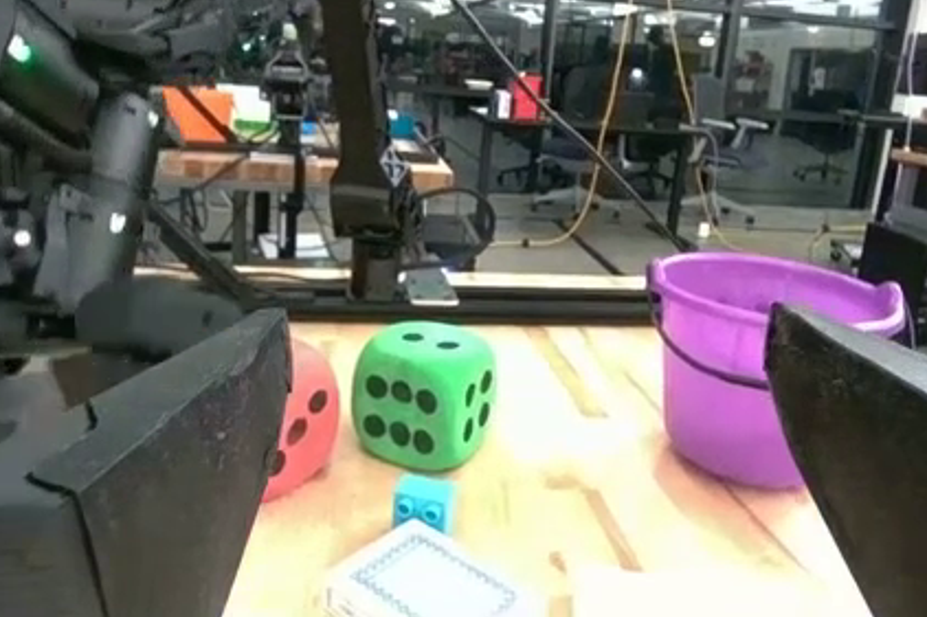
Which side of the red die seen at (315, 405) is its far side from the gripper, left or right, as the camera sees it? Left
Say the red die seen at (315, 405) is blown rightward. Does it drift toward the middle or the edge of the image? The middle
